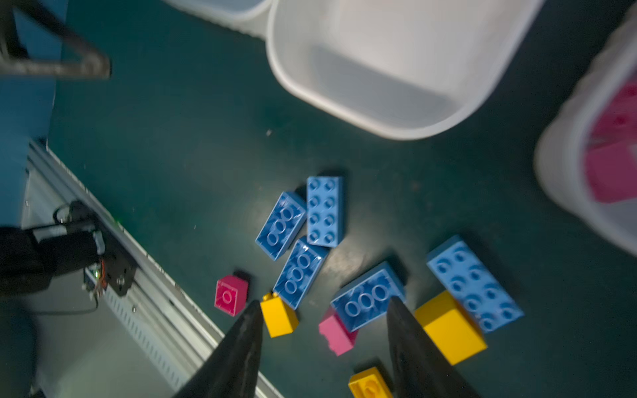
State whether the blue brick at column 461, row 271 lies to the right or left of the small pink brick at column 341, row 339 as seen in the image.
(A) right
(B) left
Answer: A
In the picture, does the yellow brick at column 452, row 330 sit to the left or to the right of the jaws of the gripper?
(A) left
(B) right
Answer: B
Considering only up and down in the image, which one takes the gripper away from the small pink brick at column 341, row 339?
(A) down
(B) up
Answer: B
With respect to the picture, does the small pink brick at column 341, row 339 head down or up to reach the blue brick at column 461, row 271?
(A) up
(B) down
Answer: A
Is advancing the gripper 10 cm too little to take its fingertips up to the blue brick at column 461, row 271?
(A) No
(B) Yes
Answer: A
